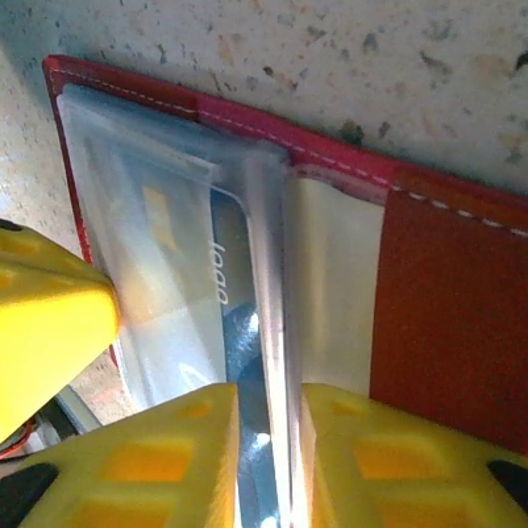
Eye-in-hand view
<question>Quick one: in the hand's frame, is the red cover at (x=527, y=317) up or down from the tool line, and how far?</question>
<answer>up by 4cm</answer>
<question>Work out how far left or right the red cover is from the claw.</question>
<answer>right by 3cm</answer>
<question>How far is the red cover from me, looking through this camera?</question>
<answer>6cm</answer>
